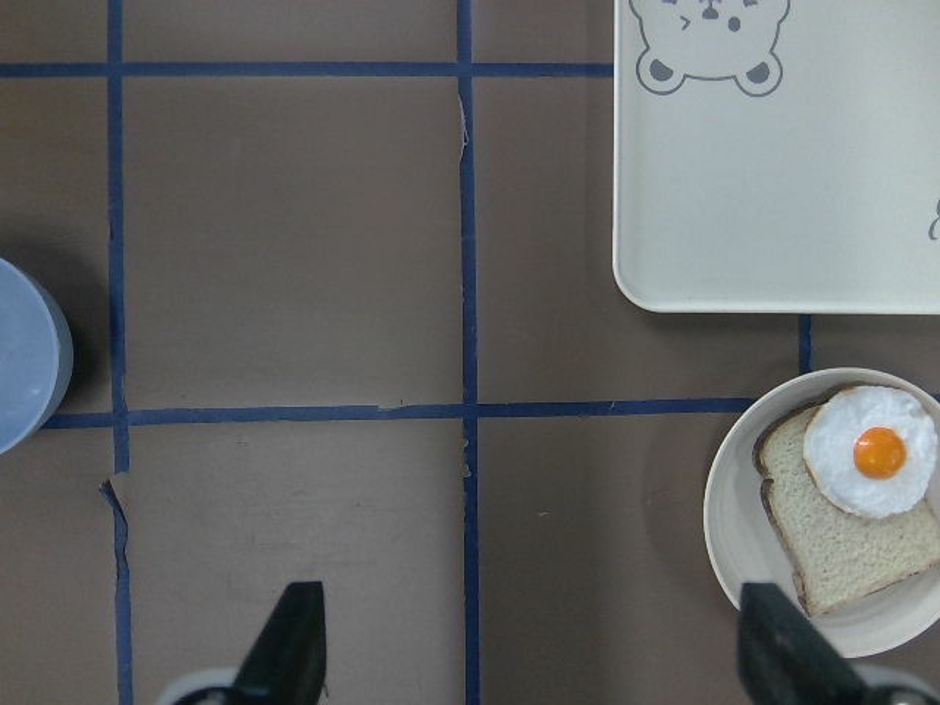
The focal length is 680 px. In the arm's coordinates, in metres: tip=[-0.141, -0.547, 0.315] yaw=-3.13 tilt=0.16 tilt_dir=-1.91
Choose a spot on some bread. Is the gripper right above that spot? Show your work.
Bread: pixel (846, 557)
Where the gripper would land: (472, 452)
Gap right in the picture ≈ 0.258 m
Gap up in the picture ≈ -0.077 m
Picture right, in the arm's axes = (cos(yaw), sin(yaw)) = (cos(-3.13), sin(-3.13)) = (-1.000, -0.012)
Picture up, in the arm's axes = (-sin(yaw), cos(yaw)) = (0.012, -1.000)
Move = gap right × picture right + gap up × picture up = 0.258 × (-1.000, -0.012) + (-0.077) × (0.012, -1.000) = (-0.259, 0.074) m
Target = tip + move = (-0.141, -0.547) + (-0.259, 0.074) = (-0.400, -0.473) m
Length of the move = √((-0.259)² + 0.074²) = 0.269 m
Lined up (within 0.02 m)? 0.269 ≥ 0.02, so no
